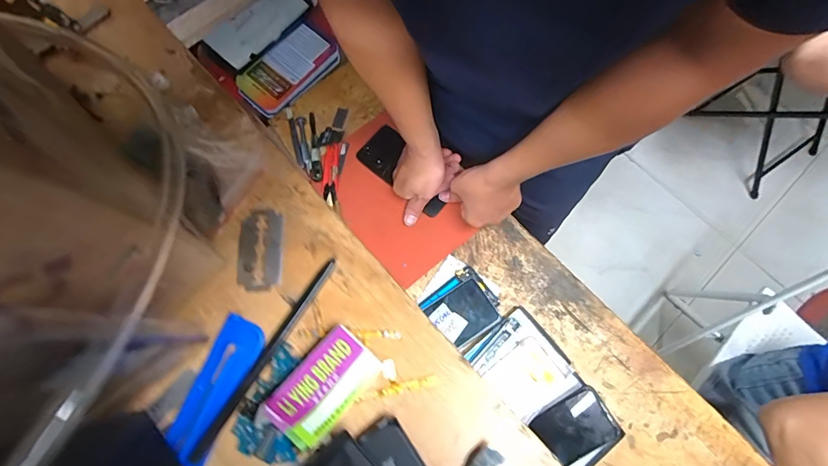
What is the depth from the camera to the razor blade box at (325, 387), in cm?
17.4
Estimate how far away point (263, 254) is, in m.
0.200
